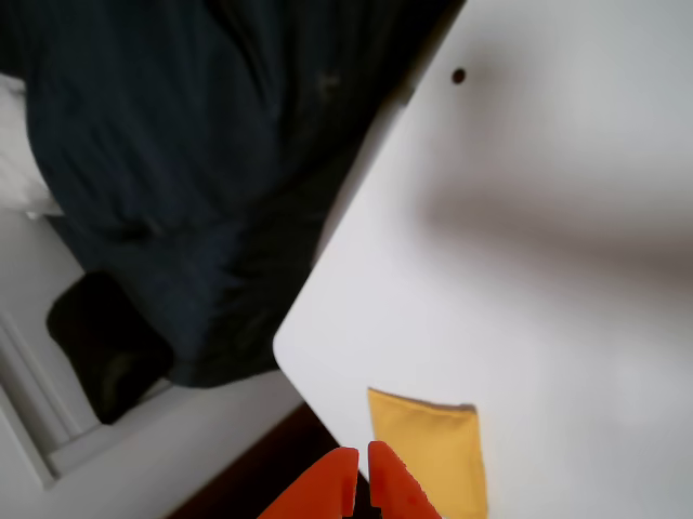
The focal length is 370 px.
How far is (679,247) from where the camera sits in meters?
0.18

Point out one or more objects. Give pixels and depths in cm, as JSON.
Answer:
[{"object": "white table", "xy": [563, 271], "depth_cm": 21.5}, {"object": "bag", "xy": [433, 443], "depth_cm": 29.3}]

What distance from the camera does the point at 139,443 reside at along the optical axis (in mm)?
674

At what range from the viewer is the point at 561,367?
0.23 meters

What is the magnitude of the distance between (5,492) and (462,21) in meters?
0.94

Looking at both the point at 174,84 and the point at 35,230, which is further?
the point at 35,230

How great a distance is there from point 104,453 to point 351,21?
0.76m

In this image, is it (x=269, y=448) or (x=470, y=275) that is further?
(x=269, y=448)

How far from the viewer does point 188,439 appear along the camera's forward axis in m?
0.69

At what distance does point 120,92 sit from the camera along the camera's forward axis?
0.40 meters

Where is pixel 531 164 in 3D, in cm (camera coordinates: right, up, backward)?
(10.6, 5.7, -21.4)

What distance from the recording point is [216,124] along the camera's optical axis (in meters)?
0.37

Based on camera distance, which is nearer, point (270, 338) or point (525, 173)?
point (525, 173)

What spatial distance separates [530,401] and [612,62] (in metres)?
0.20

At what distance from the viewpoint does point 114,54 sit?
1.232 feet

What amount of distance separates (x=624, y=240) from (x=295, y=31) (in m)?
0.27

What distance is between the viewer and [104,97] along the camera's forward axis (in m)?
0.41

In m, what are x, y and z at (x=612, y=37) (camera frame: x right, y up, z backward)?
(0.130, 0.111, -0.180)
